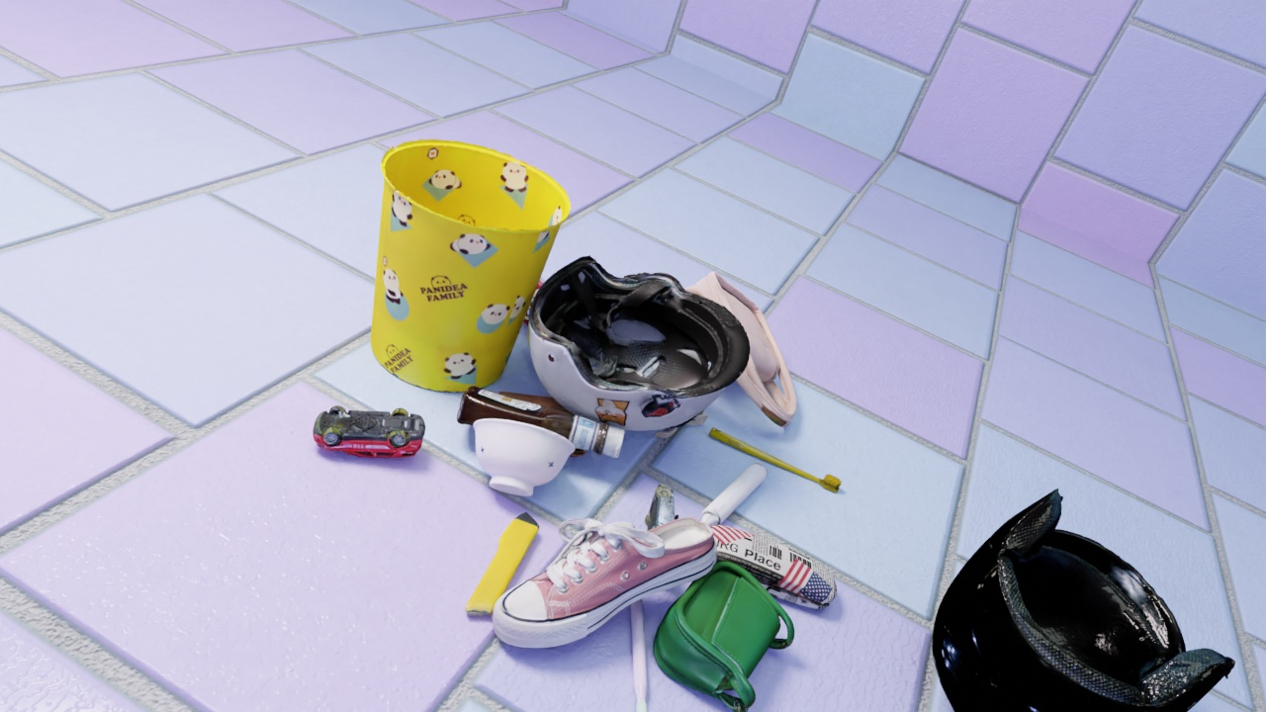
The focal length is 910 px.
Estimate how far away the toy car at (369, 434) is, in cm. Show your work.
Edge pixels: (313, 428), (424, 435)
Actual size across the line of sight ~ 12.4 cm
Size in pixels = sqrt((424 - 313)**2 + (435 - 428)**2) = 111 px
Depth = focal length * actual size / size in pixels = 910 * 12.4 / 111 = 101.7 cm
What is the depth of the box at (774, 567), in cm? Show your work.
Edge pixels: (712, 529), (834, 597)
Actual size across the line of sight ~ 16.0 cm
Size in pixels = sqrt((834 - 712)**2 + (597 - 529)**2) = 140 px
Depth = focal length * actual size / size in pixels = 910 * 16.0 / 140 = 104.0 cm
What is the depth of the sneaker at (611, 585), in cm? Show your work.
Edge pixels: (497, 636), (710, 526)
Actual size across the line of sight ~ 23.6 cm
Size in pixels = sqrt((710 - 497)**2 + (636 - 526)**2) = 240 px
Depth = focal length * actual size / size in pixels = 910 * 23.6 / 240 = 89.5 cm
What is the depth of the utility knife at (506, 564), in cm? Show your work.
Edge pixels: (528, 514), (473, 616)
Actual size across the line of sight ~ 11.9 cm
Size in pixels = sqrt((528 - 473)**2 + (616 - 514)**2) = 116 px
Depth = focal length * actual size / size in pixels = 910 * 11.9 / 116 = 93.4 cm
